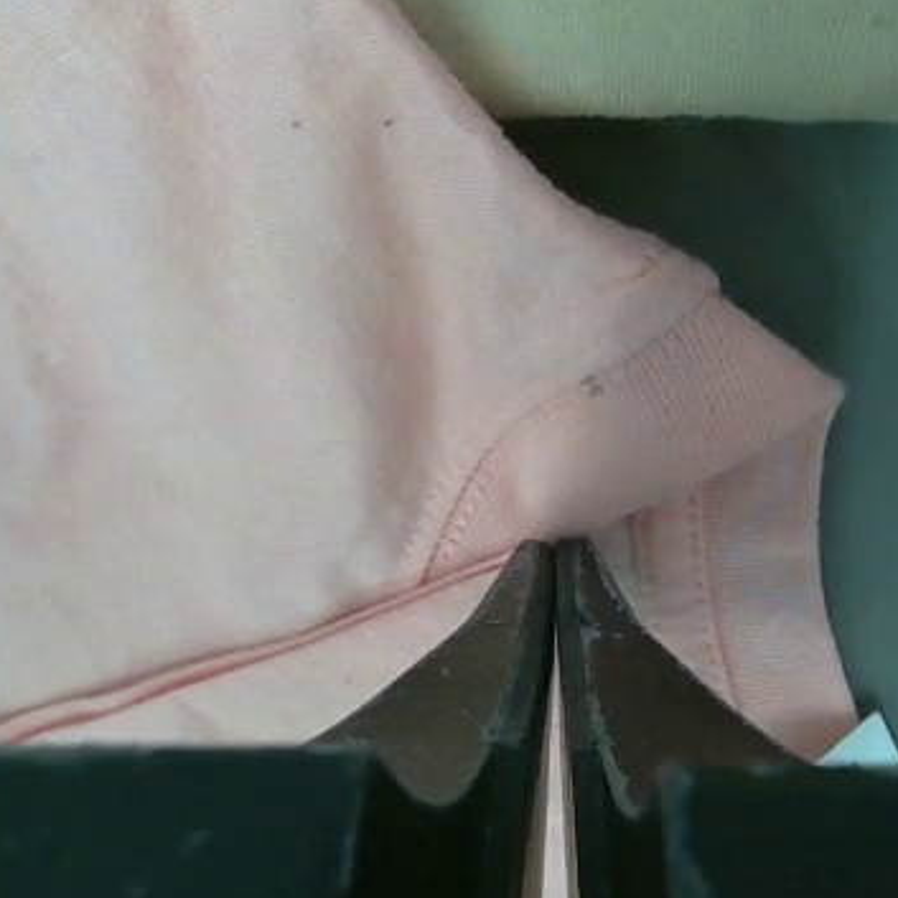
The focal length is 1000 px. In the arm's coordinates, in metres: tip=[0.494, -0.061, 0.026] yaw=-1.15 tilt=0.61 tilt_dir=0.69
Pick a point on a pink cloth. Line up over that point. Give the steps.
Pink cloth: pixel (192, 349)
Spot straight below the gripper: (560, 552)
Error right in the image ≈ -0.051 m
Error up in the image ≈ 0.032 m
Image right, in the arm's axes = (cos(yaw), sin(yaw)) = (cos(-1.15), sin(-1.15)) = (0.408, -0.913)
Image up, in the arm's axes = (-sin(yaw), cos(yaw)) = (0.913, 0.408)
Move = error right * image right + error up * image up = -0.051 * (0.408, -0.913) + 0.032 * (0.913, 0.408) = (0.008, 0.060) m
Target = tip + move = (0.494, -0.061) + (0.008, 0.060) = (0.502, -0.001) m
Length of the move = sqrt(0.008^2 + 0.060^2) = 0.061 m
Lined up already (within 0.02 m)? 0.061 >= 0.02, so no
